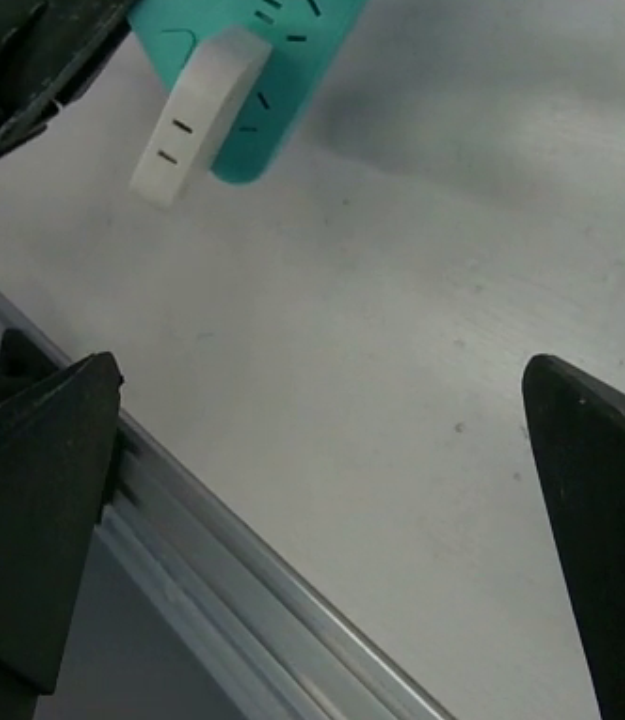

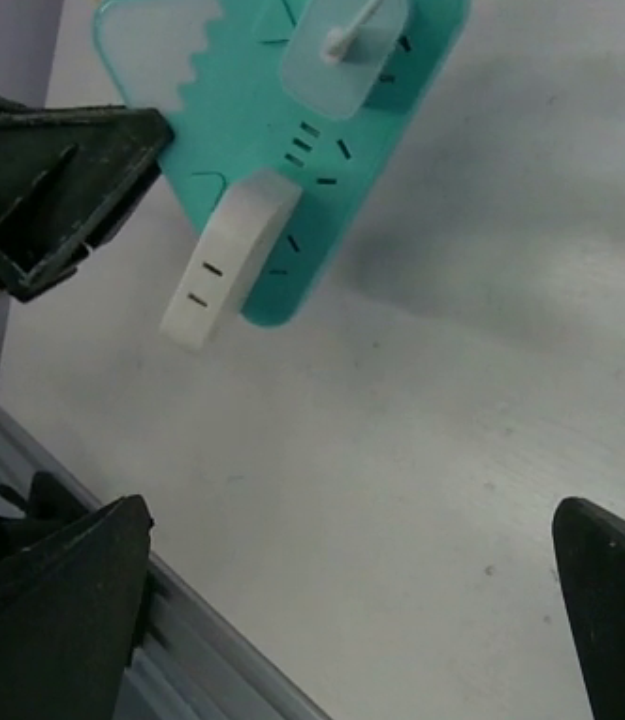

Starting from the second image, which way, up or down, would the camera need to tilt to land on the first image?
Down
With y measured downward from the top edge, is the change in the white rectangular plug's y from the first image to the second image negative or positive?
Positive
